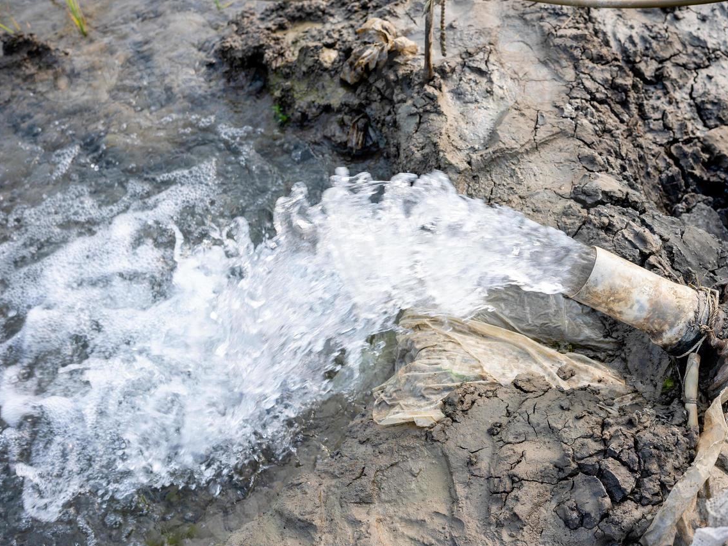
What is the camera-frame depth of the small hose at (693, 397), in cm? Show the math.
Edge pixels: (692, 352), (690, 430)
Physical size across the view ≈ 25.3 cm
Size in pixels = √((692 - 690)² + (430 - 352)²) = 78 px
Focal length ≈ 650 px
Depth = focal length · physical size / size in pixels = 650 · 25.3 / 78 = 210.8 cm
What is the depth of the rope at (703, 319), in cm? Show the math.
Edge pixels: (710, 287), (687, 356)
Physical size across the view ≈ 24.6 cm
Size in pixels = √((710 - 687)² + (356 - 287)²) = 73 px
Depth = focal length · physical size / size in pixels = 650 · 24.6 / 73 = 219.0 cm
